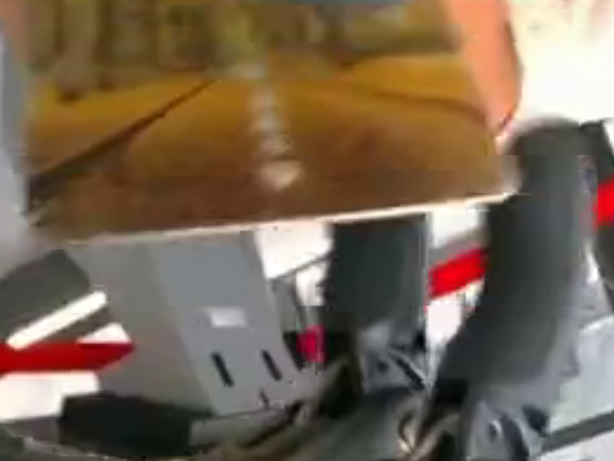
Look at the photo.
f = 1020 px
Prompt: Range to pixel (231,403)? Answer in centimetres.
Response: 126 cm

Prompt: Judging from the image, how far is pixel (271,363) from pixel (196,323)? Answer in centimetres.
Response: 13 cm

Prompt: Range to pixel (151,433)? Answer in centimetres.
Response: 120 cm

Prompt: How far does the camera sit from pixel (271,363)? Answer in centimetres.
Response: 137 cm

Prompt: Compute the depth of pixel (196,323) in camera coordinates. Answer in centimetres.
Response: 131 cm

